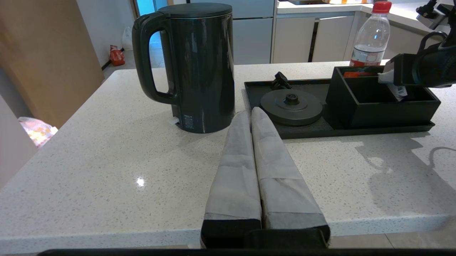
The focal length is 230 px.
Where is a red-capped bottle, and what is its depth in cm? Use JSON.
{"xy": [371, 35], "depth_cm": 49.5}
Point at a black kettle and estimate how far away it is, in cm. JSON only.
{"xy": [199, 67], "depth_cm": 40.2}
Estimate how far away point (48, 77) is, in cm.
185.0
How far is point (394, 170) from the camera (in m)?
0.387
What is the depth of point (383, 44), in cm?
50.2
